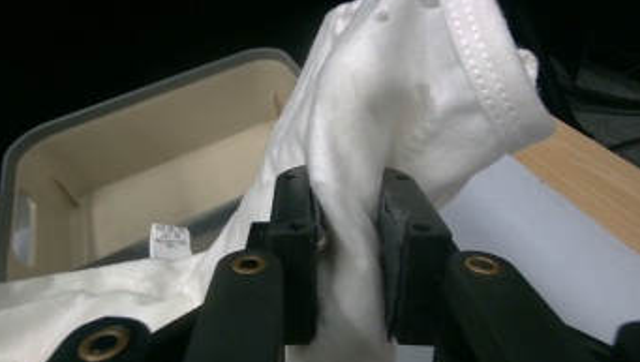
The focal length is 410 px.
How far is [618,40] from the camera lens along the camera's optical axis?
3.995ft

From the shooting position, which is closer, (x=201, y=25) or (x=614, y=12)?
(x=201, y=25)

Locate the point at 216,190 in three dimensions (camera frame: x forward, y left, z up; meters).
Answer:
(0.397, 0.101, -0.009)

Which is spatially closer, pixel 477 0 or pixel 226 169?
pixel 477 0

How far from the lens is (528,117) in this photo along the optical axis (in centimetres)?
9.3

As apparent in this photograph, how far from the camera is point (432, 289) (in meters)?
0.08

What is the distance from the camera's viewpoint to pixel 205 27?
1.02 metres

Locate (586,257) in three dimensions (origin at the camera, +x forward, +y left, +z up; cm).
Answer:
(30.6, -19.5, -5.6)

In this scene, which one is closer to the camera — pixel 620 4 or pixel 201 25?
pixel 201 25

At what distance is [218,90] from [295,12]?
0.75 m

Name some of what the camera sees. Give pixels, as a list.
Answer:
- small label [166, 237]

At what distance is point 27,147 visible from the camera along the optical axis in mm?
350

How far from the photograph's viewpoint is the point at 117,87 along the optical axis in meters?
1.05

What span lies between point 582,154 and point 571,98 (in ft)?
3.69

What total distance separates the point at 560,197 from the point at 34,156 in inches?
18.08

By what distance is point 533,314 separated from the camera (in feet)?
0.19

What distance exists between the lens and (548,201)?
346 millimetres

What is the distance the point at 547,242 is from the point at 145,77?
102.3cm
